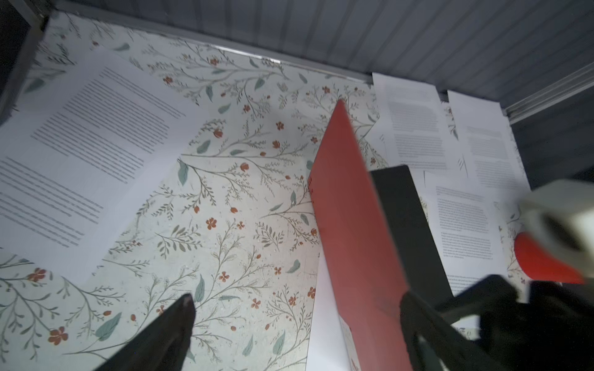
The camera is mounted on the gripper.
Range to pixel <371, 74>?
21.3 inches

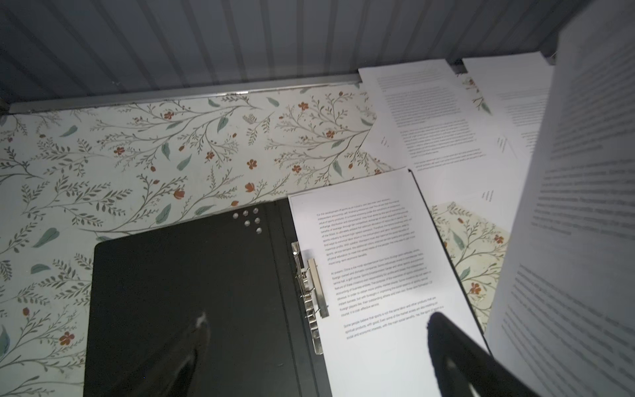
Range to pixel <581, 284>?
5.0 inches

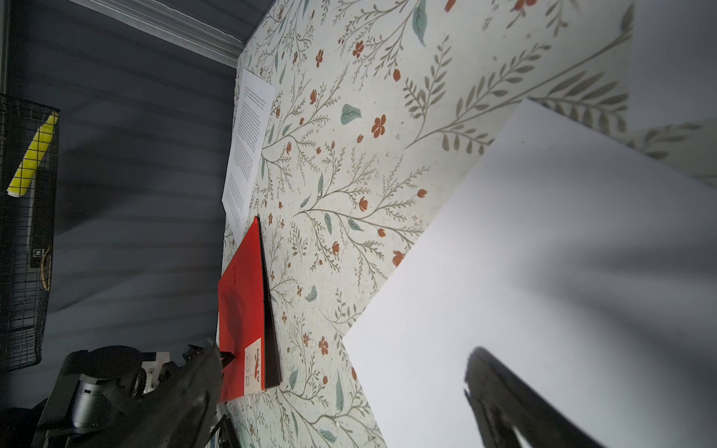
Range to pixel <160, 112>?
22.1 inches

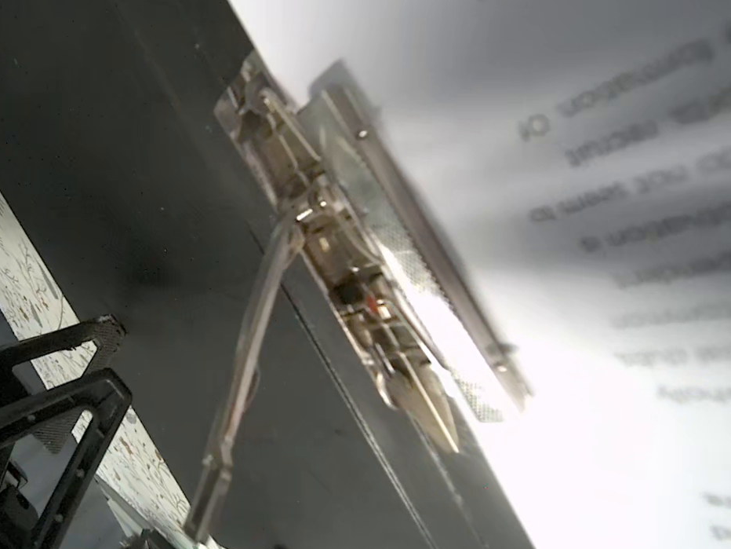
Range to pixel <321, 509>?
8.1 inches

